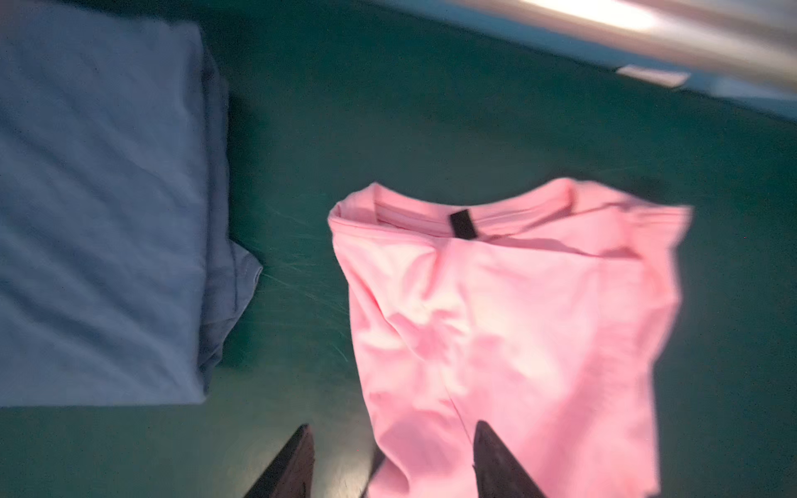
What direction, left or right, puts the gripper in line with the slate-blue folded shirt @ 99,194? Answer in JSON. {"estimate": "left"}
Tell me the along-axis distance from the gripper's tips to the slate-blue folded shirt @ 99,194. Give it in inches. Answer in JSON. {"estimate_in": 3.9}
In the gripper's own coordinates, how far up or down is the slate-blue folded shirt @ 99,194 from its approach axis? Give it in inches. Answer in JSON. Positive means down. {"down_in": -1.8}
